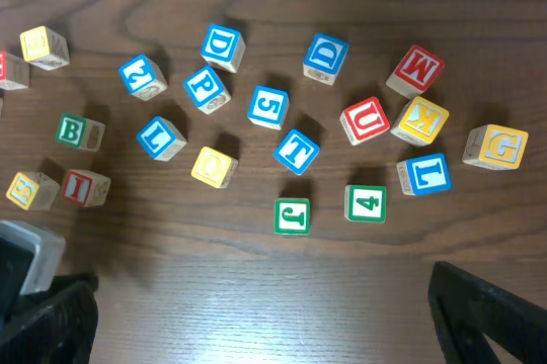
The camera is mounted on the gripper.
Operator: If this image were rotated 180 degrees, which side of the gripper would the yellow cube at (421, 119) be on, left or right?
Robot: Left.
Operator: Hit the wooden cube at (32, 192) from its right side, as seen in the image: would it move toward the picture's middle?
Robot: No.
Operator: Should a gripper that must stay clear of the wooden cube at (32, 192) avoid moving right from the yellow cube at (421, 119), as seen by the camera?
Robot: No.
